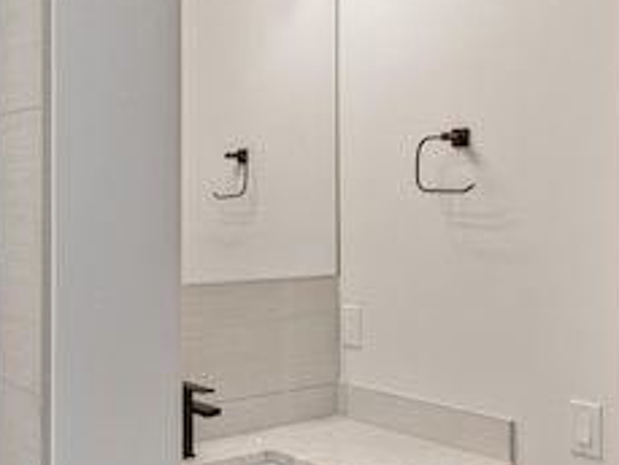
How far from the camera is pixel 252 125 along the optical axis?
2268mm

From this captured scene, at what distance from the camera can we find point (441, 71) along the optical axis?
2.24m

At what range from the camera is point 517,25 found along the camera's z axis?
2.08 meters

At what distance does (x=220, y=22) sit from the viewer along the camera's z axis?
2.20 m

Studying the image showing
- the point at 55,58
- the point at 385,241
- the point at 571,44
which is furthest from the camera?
the point at 385,241

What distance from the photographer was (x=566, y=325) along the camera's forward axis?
199 centimetres

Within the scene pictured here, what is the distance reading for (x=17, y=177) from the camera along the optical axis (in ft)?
2.98

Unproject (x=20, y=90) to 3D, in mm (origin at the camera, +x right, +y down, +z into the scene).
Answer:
(-300, -147, 907)

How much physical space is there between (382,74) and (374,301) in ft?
1.93

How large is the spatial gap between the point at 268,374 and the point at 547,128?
0.90 meters

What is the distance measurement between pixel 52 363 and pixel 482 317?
1.45 metres

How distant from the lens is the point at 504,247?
2106 millimetres

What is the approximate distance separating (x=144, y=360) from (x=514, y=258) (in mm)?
1326

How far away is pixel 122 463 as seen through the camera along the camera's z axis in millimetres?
898

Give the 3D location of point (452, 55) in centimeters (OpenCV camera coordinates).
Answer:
(33, -42, 221)

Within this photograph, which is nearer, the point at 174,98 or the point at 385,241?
the point at 174,98

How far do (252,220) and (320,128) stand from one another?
0.35 metres

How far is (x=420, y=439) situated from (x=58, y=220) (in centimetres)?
158

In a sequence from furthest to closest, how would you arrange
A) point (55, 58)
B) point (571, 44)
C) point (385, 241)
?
1. point (385, 241)
2. point (571, 44)
3. point (55, 58)

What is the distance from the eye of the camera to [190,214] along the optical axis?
7.05 feet

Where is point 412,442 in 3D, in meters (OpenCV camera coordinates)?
(0.24, 0.51, 2.24)

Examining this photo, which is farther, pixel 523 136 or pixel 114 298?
pixel 523 136
